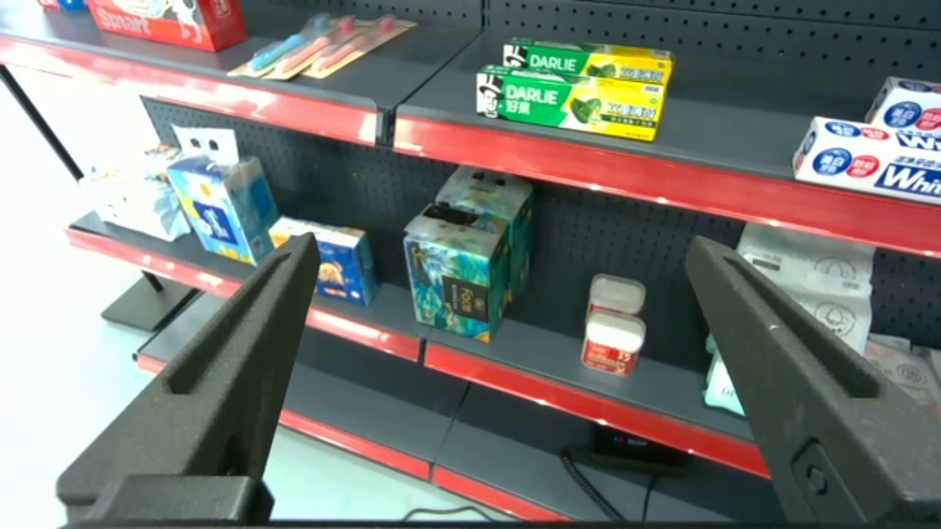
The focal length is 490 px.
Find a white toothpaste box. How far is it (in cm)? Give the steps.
Location: (868, 159)
Endpoints: (864, 192), (875, 127)
Size in pixels = sqrt((875 - 864)**2 + (192 - 127)**2) = 66 px
True size ~ 5.2 cm
Distance from the camera = focal length * true size / size in pixels = 490 * 5.2 / 66 = 38.6 cm
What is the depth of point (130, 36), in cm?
69.5
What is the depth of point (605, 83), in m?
0.460
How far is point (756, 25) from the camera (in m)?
0.591
